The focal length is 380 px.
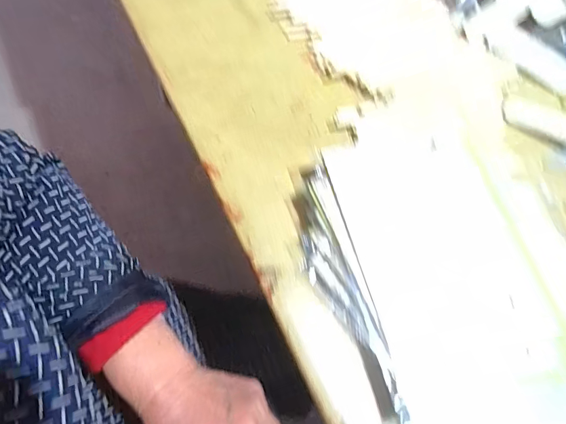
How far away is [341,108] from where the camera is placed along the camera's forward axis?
1.257ft

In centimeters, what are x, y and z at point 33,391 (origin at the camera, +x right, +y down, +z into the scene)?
(-11.3, 8.2, 17.0)

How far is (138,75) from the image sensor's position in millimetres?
1215

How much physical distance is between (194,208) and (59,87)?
0.666 metres

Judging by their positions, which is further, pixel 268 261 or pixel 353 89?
pixel 353 89

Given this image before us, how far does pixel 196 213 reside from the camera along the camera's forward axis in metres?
1.077

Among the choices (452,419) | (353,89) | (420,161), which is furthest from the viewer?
(353,89)

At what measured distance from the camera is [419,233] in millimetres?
325

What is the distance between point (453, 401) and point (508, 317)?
75mm

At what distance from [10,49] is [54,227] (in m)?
1.346

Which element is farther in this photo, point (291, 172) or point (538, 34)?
point (538, 34)

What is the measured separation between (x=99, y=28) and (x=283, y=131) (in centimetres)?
120.9

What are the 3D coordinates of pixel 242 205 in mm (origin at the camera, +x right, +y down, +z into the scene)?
(-36, -6, 334)

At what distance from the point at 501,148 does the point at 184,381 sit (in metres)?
0.348

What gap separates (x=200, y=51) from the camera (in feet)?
1.300

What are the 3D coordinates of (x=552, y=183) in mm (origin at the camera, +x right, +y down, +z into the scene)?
(256, -27, 378)

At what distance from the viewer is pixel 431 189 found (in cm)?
33.2

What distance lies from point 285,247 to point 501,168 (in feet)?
0.683

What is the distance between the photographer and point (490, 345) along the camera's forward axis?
0.950 feet

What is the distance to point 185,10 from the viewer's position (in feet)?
1.356

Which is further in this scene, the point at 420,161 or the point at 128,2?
the point at 128,2

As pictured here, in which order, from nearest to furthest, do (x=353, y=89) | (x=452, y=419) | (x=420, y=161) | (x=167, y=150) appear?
(x=452, y=419) < (x=420, y=161) < (x=353, y=89) < (x=167, y=150)

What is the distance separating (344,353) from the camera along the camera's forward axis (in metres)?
0.299
